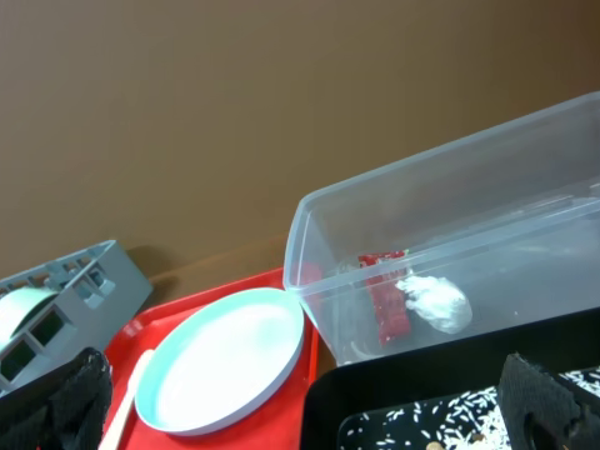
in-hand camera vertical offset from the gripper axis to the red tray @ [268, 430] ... 21.1 cm down
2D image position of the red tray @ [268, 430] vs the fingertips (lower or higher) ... Lower
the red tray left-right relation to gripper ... Left
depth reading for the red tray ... 31.9 cm
